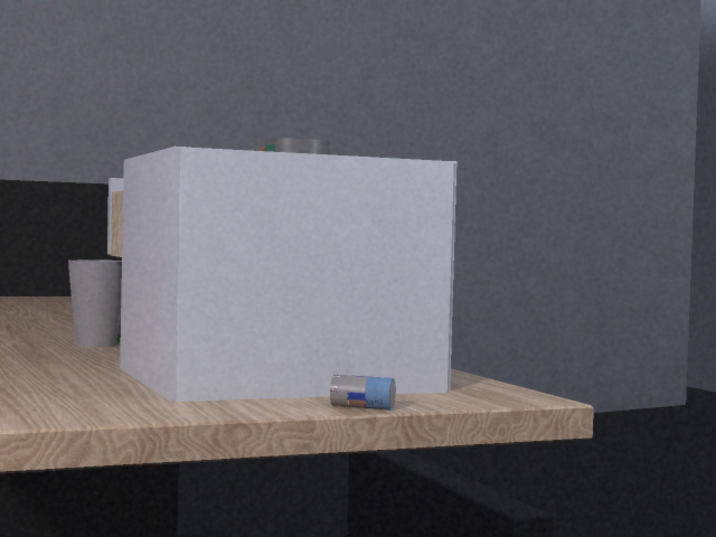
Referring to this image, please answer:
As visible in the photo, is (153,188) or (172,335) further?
(153,188)

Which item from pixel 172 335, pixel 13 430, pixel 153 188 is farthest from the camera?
pixel 153 188

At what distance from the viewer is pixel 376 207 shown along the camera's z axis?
0.957m

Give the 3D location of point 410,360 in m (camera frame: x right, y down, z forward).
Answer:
(0.047, 0.083, 0.977)

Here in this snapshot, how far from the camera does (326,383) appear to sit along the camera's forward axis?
0.945m

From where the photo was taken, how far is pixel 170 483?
225.1cm

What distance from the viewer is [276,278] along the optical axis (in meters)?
0.923

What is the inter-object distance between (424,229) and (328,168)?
0.108 metres

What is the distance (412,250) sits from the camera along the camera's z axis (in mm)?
973

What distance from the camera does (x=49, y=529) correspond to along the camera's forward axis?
2154mm

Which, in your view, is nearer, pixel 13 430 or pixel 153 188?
pixel 13 430

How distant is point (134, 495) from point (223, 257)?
144.4cm

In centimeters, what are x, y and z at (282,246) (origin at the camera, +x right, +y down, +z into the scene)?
(-6.5, -1.9, 92.4)

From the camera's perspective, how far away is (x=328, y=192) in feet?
3.079

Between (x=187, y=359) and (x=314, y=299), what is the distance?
123 millimetres

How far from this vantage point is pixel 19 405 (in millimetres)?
849

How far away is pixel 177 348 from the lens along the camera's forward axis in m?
0.891

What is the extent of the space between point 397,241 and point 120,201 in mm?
369

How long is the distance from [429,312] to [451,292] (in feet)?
0.100

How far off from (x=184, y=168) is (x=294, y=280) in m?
0.135

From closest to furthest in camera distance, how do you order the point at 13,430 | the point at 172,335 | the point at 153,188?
the point at 13,430 → the point at 172,335 → the point at 153,188

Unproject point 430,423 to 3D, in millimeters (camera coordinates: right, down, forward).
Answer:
(58, 125, 878)
